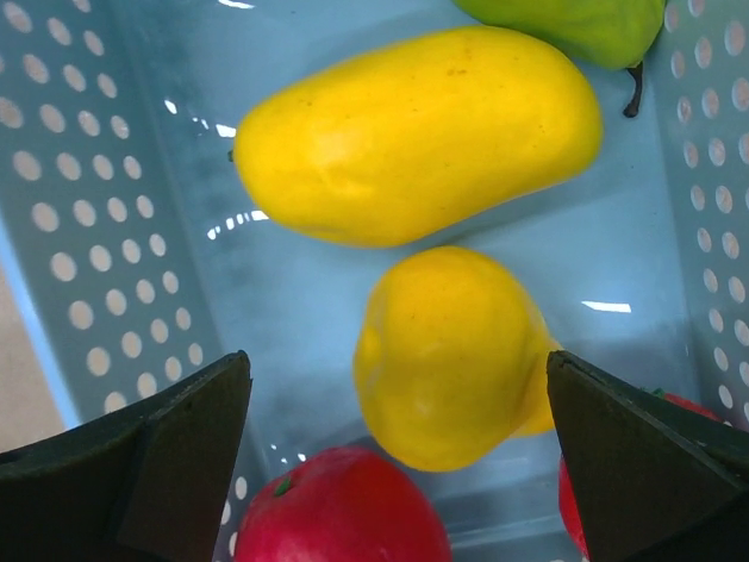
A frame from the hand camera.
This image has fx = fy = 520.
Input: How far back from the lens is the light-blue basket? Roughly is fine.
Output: 150 mm
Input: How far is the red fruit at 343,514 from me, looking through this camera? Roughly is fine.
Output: 167 mm
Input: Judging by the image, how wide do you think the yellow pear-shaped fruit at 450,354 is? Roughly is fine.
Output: 66 mm
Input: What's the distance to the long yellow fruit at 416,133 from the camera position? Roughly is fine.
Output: 148 mm
